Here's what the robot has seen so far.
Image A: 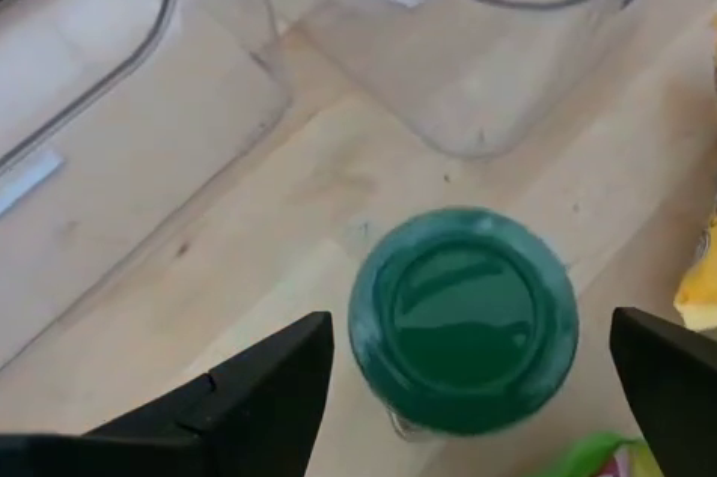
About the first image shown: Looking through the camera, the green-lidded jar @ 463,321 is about 91 mm away.
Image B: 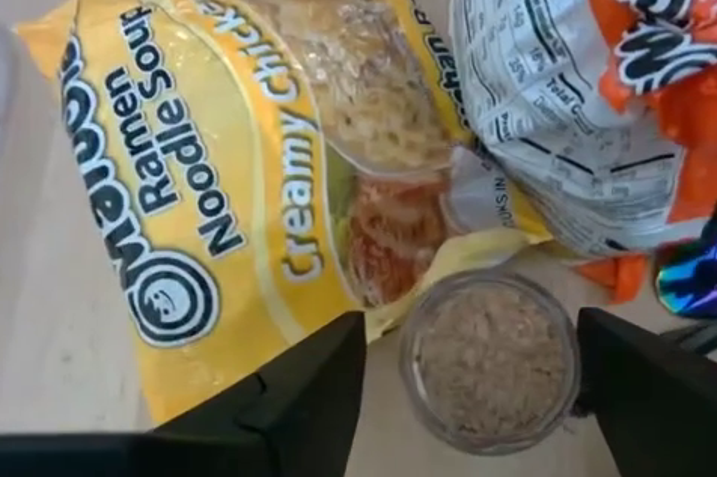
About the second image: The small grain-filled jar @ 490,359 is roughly 36 mm across.
